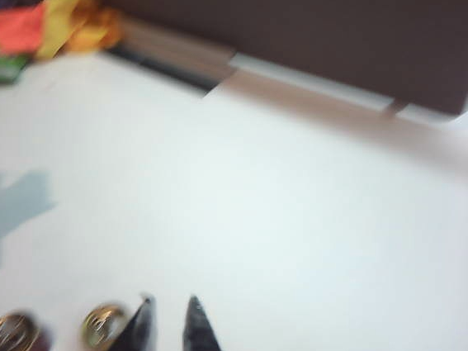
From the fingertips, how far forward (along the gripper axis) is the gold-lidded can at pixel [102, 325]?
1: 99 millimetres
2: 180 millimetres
2
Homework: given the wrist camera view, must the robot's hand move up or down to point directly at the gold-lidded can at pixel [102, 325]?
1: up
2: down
2
